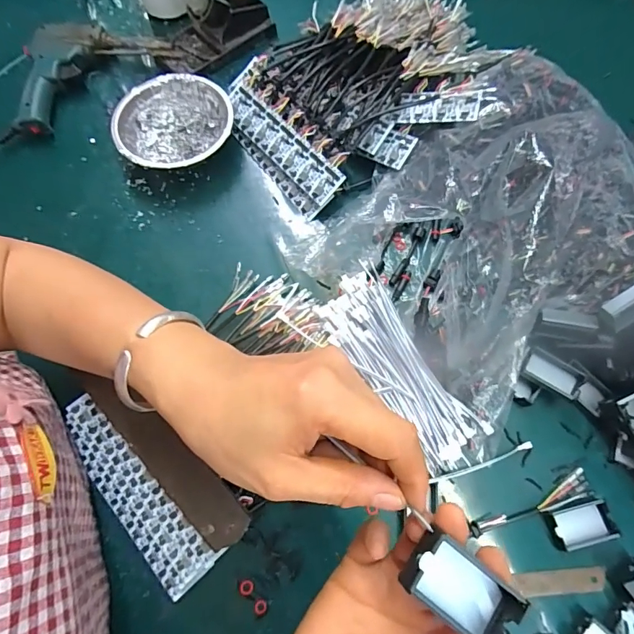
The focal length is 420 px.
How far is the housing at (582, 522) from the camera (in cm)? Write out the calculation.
Opposite edges: (551, 534), (610, 517)
True size: about 5.3 cm
Size in the image = sqrt((610 - 551)^2 + (534 - 517)^2) = 61 px
Distance from the camera = focal length * true size / size in the image = 420 * 5.3 / 61 = 36.5 cm
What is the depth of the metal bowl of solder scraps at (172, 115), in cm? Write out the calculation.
Opposite edges: (110, 121), (233, 121)
True size: about 13.9 cm
Size in the image = 233 - 110 = 123 px
Distance from the camera = focal length * true size / size in the image = 420 * 13.9 / 123 = 47.5 cm
